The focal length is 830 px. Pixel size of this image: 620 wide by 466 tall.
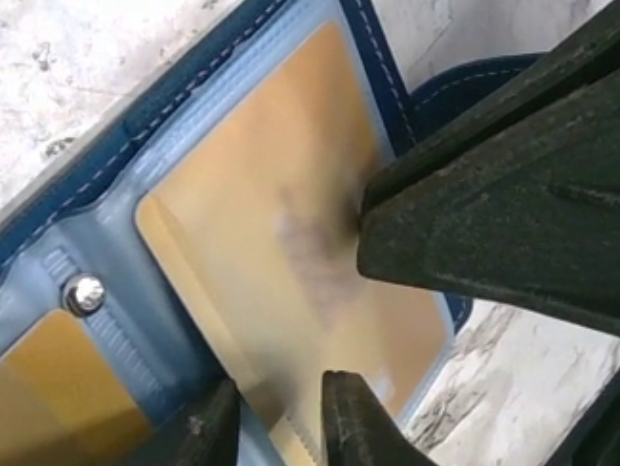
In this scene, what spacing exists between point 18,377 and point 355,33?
0.087 meters

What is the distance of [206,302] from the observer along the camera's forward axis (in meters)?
0.137

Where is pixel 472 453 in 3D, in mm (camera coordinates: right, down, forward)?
(47, 64, 236)

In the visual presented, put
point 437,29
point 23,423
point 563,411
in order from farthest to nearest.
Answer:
1. point 563,411
2. point 437,29
3. point 23,423

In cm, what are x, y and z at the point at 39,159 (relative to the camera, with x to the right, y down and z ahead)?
(-3.8, -1.0, 11.7)

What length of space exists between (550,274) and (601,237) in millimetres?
11

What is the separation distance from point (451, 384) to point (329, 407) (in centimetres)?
10.5

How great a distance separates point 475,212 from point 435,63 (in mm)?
54

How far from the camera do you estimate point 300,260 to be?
0.152 meters

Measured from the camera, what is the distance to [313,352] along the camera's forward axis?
0.160 metres

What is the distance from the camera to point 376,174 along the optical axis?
0.158m

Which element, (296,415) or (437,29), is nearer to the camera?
(296,415)

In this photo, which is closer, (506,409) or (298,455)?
(298,455)

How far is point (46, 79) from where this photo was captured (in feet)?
0.380

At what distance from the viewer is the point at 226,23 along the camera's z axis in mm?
136

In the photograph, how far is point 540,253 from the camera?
0.144 m

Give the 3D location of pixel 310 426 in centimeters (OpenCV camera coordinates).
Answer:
(0.0, 3.8, 16.2)

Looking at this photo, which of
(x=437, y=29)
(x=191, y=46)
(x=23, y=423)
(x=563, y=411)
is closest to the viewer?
(x=23, y=423)

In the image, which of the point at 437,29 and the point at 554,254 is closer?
the point at 554,254

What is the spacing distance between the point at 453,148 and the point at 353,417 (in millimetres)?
57

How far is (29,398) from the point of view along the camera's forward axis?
11.3 cm

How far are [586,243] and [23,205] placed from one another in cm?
9.2

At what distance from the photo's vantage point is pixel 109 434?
125 mm
